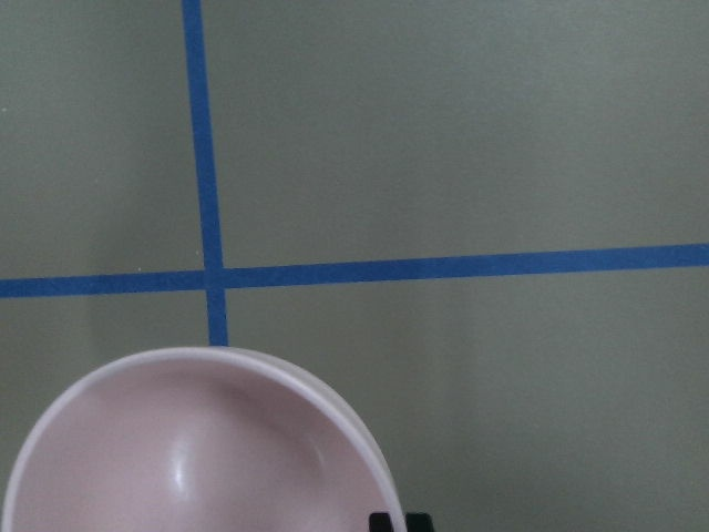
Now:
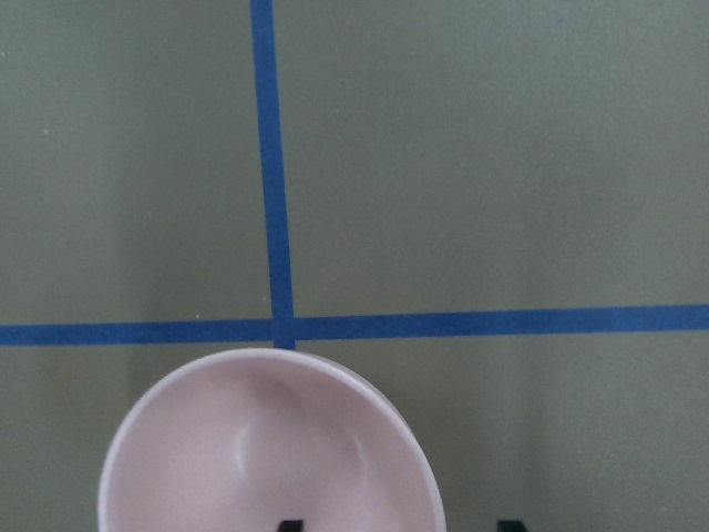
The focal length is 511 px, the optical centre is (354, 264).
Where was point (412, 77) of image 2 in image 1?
[320, 62]
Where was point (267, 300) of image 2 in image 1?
[200, 254]
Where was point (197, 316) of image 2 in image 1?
[139, 269]
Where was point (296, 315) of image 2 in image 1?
[225, 266]
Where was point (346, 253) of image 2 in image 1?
[266, 212]
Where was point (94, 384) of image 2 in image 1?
[49, 331]
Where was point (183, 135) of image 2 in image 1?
[125, 112]
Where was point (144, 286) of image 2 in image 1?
[92, 244]
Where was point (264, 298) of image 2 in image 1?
[197, 253]
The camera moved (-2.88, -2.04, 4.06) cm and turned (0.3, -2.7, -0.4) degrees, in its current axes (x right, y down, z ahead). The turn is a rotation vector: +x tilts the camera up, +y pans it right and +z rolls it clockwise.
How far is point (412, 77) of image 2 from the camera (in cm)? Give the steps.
Match in image 1: (320, 62)
Lens distortion: small
With the camera's turn undone = (320, 62) rotated by (-0.3, 2.7, 0.4) degrees = (346, 65)
Parallax in x = 346 - 412 = -66 px
Pixels from centre = 346 - 354 = -8 px
Depth = (focal length · move right - pixels from centre · move ahead) / parallax = (511 · (-2.88) - (-8) · 4.06) / (-66) = (-1471.68 - (-32.48)) / (-66) = -1439.2 / (-66) = 21.8 cm
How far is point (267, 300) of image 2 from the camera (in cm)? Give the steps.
Match in image 1: (200, 254)
Lens distortion: small
With the camera's turn undone = (200, 254) rotated by (-0.3, 2.7, 0.4) degrees = (226, 256)
Parallax in y = 256 - 300 = -44 px
Pixels from centre = 256 - 264 = -8 px
Depth = (focal length · move down - pixels from centre · move ahead) / parallax = (511 · (-2.04) - (-8) · 4.06) / (-44) = (-1042.44 - (-32.48)) / (-44) = -1009.96 / (-44) = 23.0 cm
